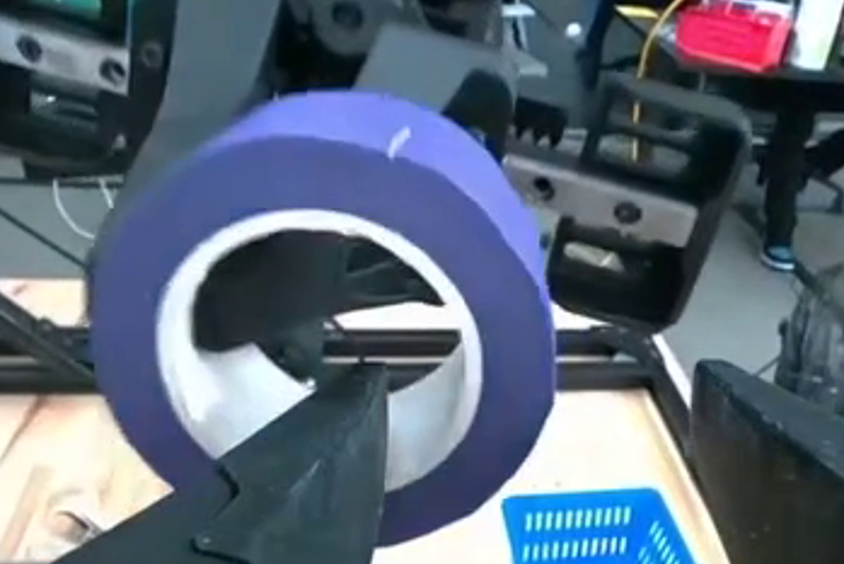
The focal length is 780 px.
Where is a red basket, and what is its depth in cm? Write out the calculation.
Location: (733, 35)
Edges: (679, 23), (785, 45)
Span in the image = sqrt((785 - 679)**2 + (45 - 23)**2) = 108 px
True span ~ 33.4 cm
Distance from the camera = focal length * true span / span in the image = 780 * 33.4 / 108 = 241.2 cm
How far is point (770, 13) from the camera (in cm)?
237.2
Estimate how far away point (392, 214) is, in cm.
9.6
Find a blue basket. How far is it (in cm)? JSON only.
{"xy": [584, 533], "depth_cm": 54.5}
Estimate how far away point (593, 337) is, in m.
0.78
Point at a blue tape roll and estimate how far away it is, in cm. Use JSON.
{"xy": [351, 163], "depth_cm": 9.3}
